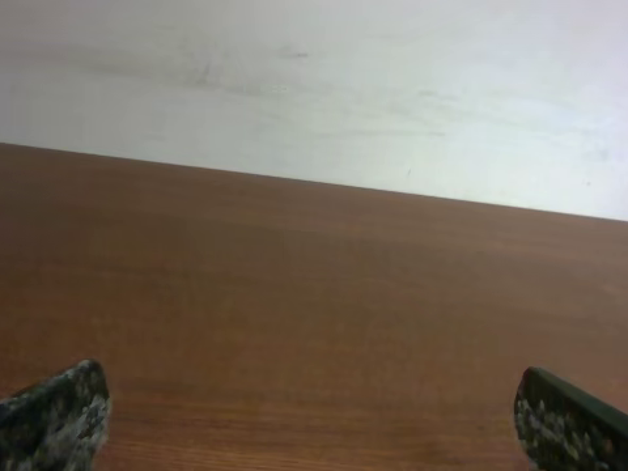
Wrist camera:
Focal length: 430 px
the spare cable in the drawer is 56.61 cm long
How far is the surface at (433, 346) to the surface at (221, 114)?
41.7 centimeters
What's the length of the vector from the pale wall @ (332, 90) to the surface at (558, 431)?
54.0 centimeters
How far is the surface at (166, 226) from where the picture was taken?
47.3 centimeters
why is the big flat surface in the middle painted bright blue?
it isn't blue, it's brown.
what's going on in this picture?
a bare brown wood-look surface meets a scuffed whitish area at the top, with two dark speckled gripper fingers at the bottom corners.
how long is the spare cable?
56.61 cm
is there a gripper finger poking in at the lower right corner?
yes, there is
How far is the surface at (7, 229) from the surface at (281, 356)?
32.0 centimeters
